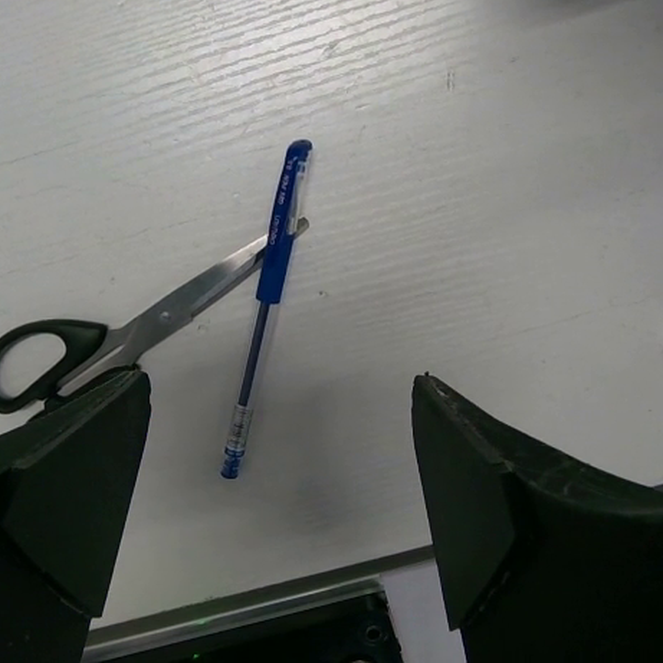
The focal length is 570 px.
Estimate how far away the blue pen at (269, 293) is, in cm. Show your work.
True size ≈ 14.8 cm
Opposite edges: (233, 478), (299, 142)
Size in pixels = √((299 - 233)² + (478 - 142)²) = 342 px
Depth = focal length × true size / size in pixels = 570 × 14.8 / 342 = 24.7 cm
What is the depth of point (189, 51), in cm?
21.8
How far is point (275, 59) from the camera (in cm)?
21.9
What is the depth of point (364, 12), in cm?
21.5
